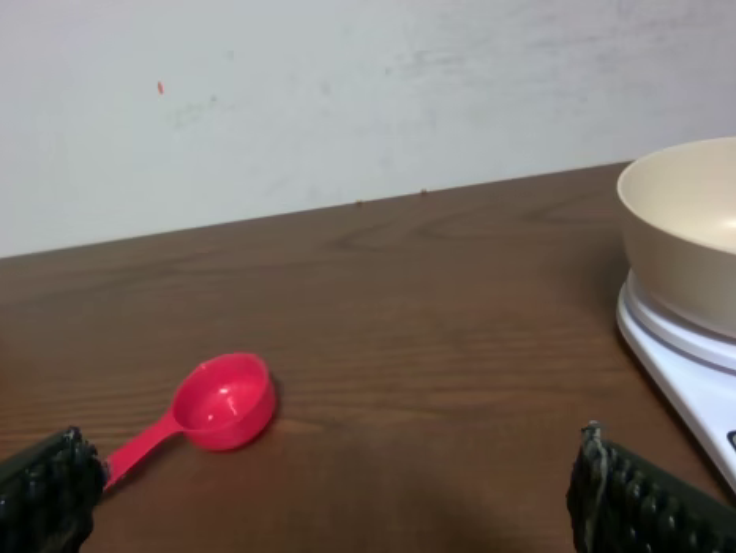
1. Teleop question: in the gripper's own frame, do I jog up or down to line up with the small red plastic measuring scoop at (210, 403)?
down
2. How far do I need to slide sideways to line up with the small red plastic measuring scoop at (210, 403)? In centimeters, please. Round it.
8 cm to the left
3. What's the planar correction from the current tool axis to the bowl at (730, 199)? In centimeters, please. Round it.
26 cm to the right, then 3 cm down
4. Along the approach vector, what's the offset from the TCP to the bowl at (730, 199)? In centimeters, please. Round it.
26 cm
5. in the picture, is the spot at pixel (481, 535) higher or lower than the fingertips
lower
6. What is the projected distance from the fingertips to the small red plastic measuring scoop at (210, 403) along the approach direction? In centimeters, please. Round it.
20 cm
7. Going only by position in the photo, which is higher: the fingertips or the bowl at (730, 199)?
the bowl at (730, 199)
